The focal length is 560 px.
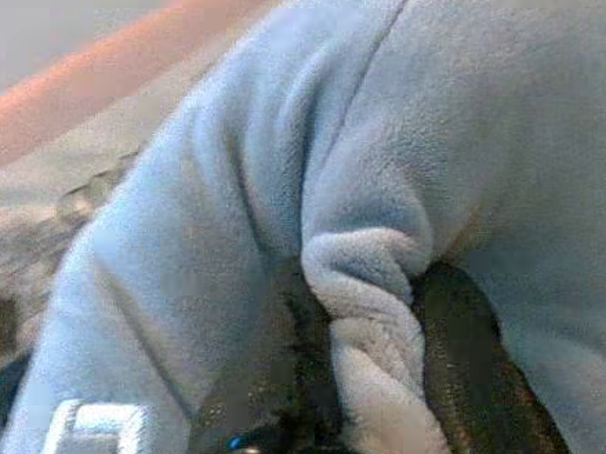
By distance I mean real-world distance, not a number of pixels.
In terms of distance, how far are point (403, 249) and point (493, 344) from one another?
0.018m

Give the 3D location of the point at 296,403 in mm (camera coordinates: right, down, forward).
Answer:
(-1, 20, 62)

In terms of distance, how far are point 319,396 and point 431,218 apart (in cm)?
3.4

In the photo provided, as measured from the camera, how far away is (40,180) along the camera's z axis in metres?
0.812

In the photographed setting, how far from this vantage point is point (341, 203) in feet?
0.278

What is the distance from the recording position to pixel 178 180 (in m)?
0.117

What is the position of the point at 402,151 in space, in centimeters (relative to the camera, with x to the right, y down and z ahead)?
(1.5, -1.1, 8.4)

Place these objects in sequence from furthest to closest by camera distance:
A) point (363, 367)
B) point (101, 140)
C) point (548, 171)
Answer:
1. point (101, 140)
2. point (548, 171)
3. point (363, 367)

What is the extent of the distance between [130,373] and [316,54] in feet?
0.216

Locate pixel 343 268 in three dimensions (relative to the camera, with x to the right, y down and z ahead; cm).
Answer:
(0.6, 0.6, 7.8)

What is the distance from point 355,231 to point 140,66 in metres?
0.896

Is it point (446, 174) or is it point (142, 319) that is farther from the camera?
point (142, 319)

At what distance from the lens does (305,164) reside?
0.097m

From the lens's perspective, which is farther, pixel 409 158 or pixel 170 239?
pixel 170 239

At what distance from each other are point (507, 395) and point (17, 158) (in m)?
0.870

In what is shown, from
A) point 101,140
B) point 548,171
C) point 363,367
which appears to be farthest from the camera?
point 101,140

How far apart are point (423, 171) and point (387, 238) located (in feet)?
0.040

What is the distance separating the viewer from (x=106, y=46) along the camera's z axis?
0.890 metres

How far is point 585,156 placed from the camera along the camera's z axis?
98 mm

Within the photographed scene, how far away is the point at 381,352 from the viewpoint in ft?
0.227

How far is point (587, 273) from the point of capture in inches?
4.13

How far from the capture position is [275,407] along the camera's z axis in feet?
0.202

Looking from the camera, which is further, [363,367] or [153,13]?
[153,13]
